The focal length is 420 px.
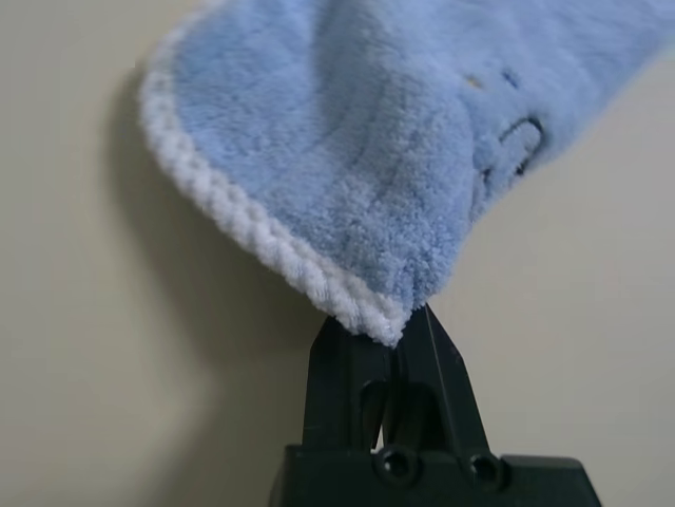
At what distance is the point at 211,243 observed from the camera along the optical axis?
0.12m

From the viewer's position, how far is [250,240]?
0.09 metres

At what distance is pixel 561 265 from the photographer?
0.15 metres

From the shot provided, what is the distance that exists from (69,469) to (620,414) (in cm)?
16.5

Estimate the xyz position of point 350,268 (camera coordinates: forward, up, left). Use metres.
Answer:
(0.092, -0.003, -0.003)

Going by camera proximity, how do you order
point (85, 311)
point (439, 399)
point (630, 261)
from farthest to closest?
point (630, 261), point (85, 311), point (439, 399)

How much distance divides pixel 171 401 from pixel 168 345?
1.5cm

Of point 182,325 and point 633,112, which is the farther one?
point 633,112

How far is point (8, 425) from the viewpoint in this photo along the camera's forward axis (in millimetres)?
100

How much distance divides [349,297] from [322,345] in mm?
12

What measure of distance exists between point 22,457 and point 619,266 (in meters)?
0.20

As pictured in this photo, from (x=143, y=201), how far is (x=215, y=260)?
27mm

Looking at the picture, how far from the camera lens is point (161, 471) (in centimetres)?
10.7

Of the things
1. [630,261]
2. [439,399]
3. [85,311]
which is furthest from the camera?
[630,261]

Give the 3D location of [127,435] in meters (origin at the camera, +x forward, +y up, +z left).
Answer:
(0.106, -0.046, 0.054)

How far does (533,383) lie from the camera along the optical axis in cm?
13.2

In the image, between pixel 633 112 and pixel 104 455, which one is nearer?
pixel 104 455

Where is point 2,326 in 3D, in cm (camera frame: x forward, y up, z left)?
(10.3, -1.8, 8.4)

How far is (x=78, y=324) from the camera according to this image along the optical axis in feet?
0.36

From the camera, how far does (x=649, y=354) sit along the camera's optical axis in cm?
15.0

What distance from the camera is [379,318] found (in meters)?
0.09

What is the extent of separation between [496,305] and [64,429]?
5.03 inches
